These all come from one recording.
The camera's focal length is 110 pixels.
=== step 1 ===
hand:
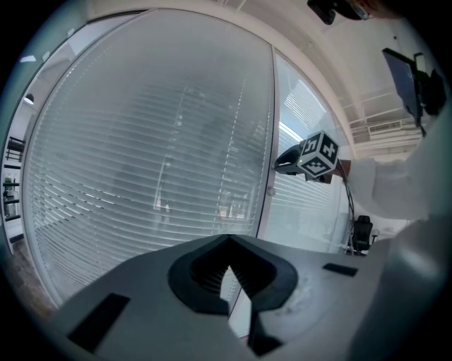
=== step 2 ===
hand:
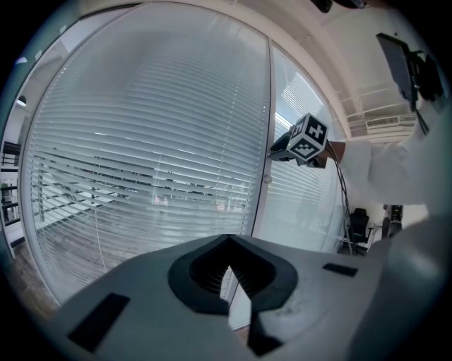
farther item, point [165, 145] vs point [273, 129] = point [273, 129]
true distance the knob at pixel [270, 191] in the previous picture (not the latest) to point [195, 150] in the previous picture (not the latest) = 307 mm
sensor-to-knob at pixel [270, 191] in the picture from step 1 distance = 390 mm
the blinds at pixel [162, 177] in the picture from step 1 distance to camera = 269 mm
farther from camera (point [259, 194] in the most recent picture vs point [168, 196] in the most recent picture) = point [259, 194] in the most recent picture
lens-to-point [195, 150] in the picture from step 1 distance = 306 mm
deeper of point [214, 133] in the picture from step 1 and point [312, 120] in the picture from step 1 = point [312, 120] in the picture from step 1
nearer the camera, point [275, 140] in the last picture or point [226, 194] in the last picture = point [226, 194] in the last picture
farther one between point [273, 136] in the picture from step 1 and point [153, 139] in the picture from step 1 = point [273, 136] in the picture from step 1
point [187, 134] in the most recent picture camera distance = 299 mm
